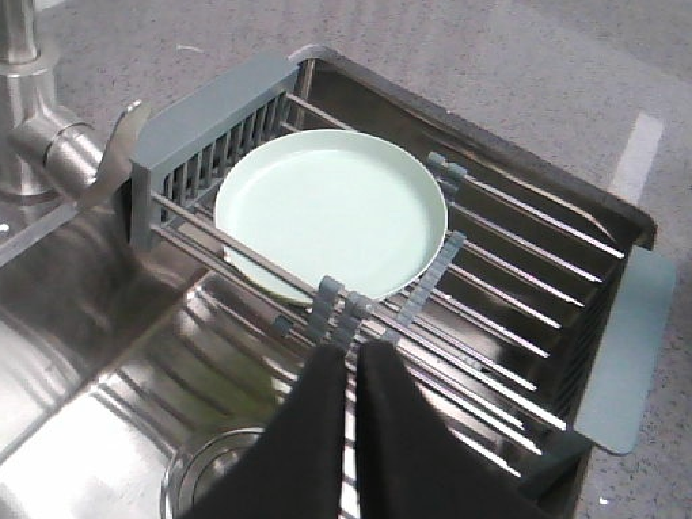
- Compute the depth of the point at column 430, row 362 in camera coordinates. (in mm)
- About 608 mm
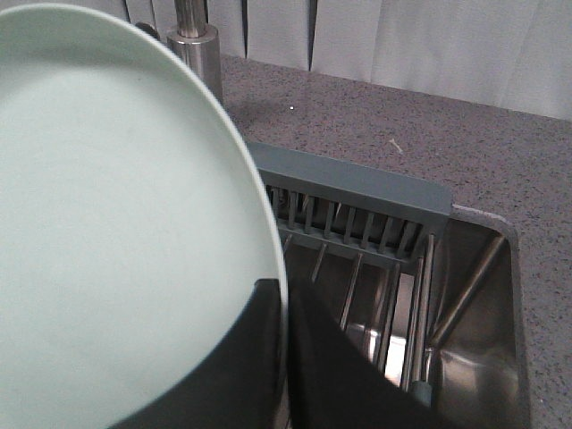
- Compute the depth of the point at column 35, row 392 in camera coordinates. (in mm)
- About 155 mm
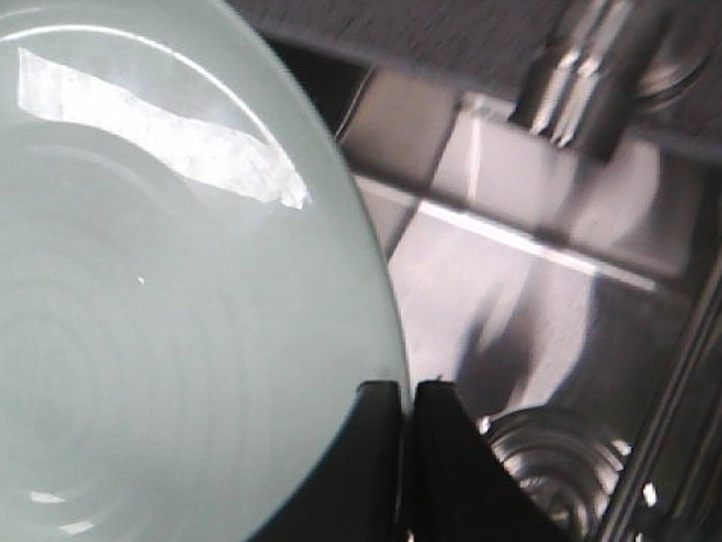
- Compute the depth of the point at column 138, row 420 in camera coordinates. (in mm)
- About 165 mm
